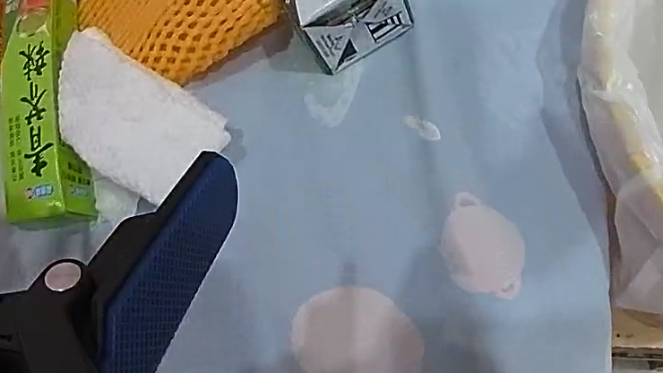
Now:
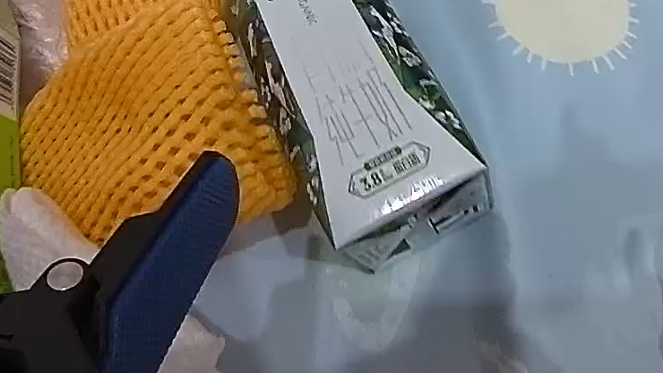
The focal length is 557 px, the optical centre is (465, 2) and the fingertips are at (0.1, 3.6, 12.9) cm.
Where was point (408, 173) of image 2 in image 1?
out of view
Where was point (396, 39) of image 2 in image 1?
out of view
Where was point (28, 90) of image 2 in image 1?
out of view
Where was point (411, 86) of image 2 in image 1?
out of view
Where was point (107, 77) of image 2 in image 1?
out of view
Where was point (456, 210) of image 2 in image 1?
[383, 15]
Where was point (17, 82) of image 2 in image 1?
out of view
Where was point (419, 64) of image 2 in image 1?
out of view
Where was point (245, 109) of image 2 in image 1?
out of view
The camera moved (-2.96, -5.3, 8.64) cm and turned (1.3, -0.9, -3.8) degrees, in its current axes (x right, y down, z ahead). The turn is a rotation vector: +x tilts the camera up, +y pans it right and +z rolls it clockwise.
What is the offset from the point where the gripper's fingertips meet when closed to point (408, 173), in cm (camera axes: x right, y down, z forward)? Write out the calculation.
Match in image 1: out of view, so can't triangulate
Depth ≈ 13.9 cm
Right of the camera ≈ -1.5 cm
Down from the camera ≈ 4.4 cm
From the fingertips = (right, down, depth) - fingertips = (-1.5, 4.4, 13.9) - (0.1, 3.6, 12.9) = (-1.6, 0.8, 1.0) cm
Is that point where the fingertips would close? maybe
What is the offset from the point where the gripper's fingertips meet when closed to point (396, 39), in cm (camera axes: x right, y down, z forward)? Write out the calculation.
Match in image 1: out of view, so can't triangulate
Depth ≈ 16.6 cm
Right of the camera = (x - centre x) × depth / focal length = (396 - 465) × 16.6 / 557 = -2.1 cm
Down from the camera = (y - centre y) × depth / focal length = (39 - 2) × 16.6 / 557 = 1.1 cm
From the fingertips = (right, down, depth) - fingertips = (-2.1, 1.1, 16.6) - (0.1, 3.6, 12.9) = (-2.2, -2.5, 3.7) cm
Is that point where the fingertips would close? no
